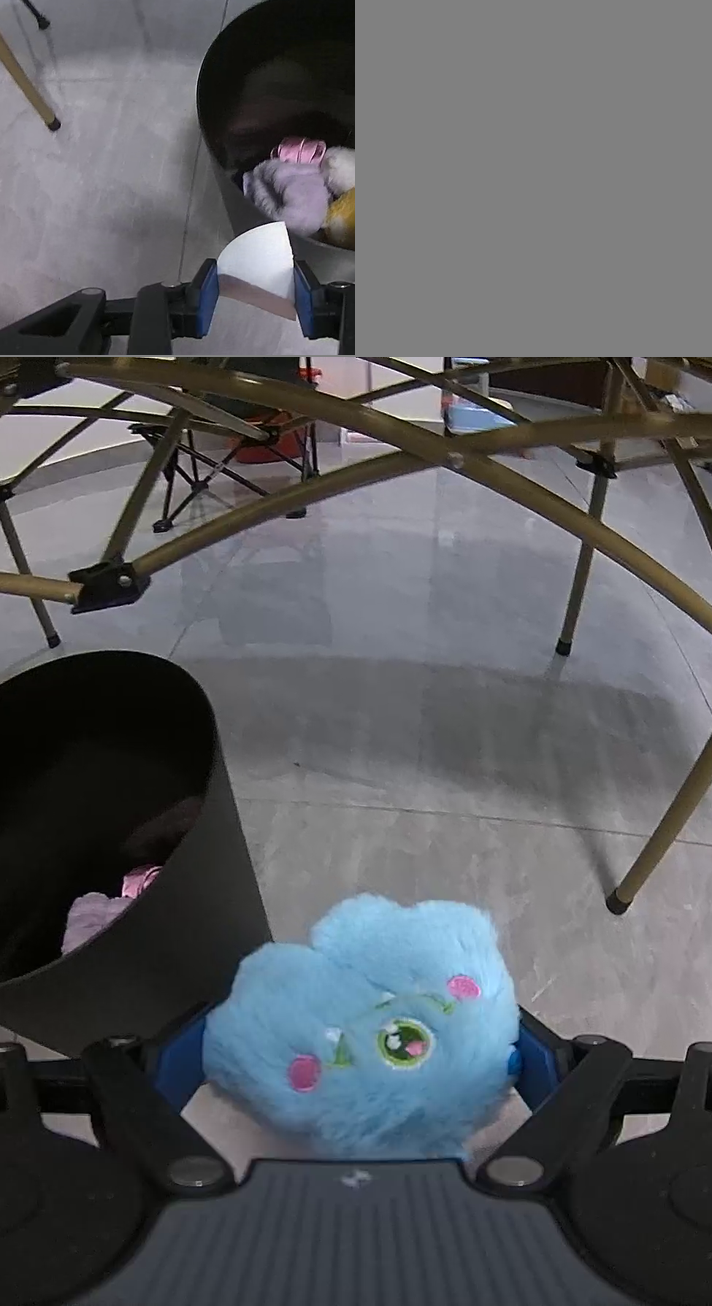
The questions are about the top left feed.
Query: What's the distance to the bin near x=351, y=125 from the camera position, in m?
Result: 0.39 metres
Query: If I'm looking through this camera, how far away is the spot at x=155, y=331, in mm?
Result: 77 millimetres
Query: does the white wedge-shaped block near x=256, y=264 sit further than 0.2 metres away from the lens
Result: no
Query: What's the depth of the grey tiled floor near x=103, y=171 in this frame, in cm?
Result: 53 centimetres
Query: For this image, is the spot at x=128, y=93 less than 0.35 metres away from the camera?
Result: no
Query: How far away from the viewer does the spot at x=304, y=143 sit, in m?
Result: 0.41 metres
